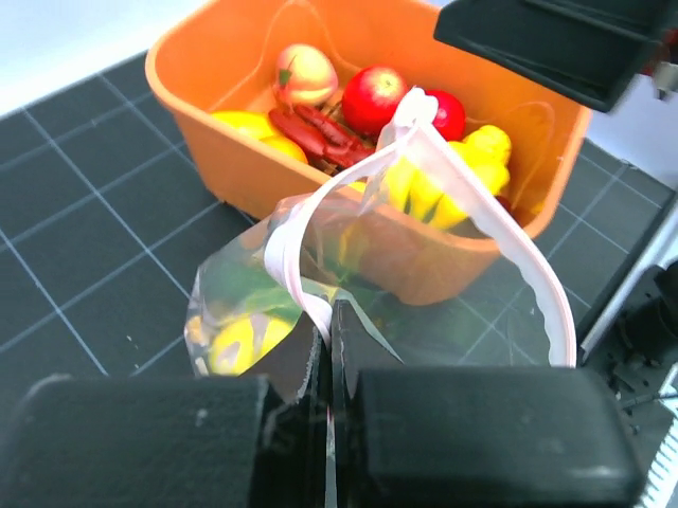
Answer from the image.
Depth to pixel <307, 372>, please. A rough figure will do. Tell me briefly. Seen from the camera, pixel <307, 372> lies at a depth of 3 inches.
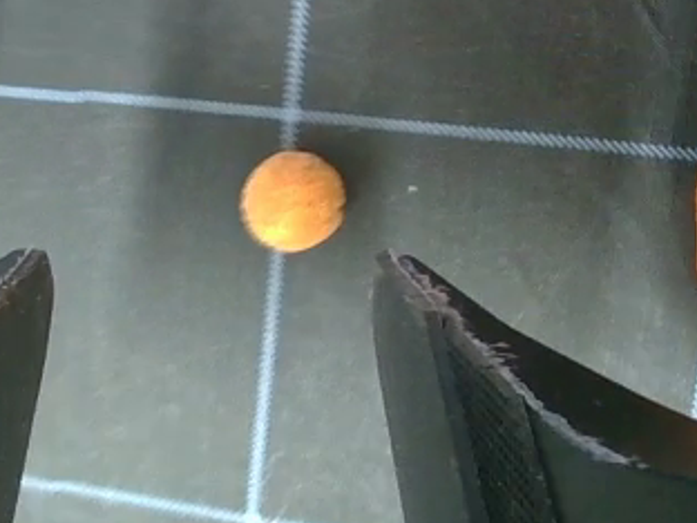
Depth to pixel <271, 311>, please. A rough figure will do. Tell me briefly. Seen from the camera, pixel <271, 311> lies at a depth of 9 inches.
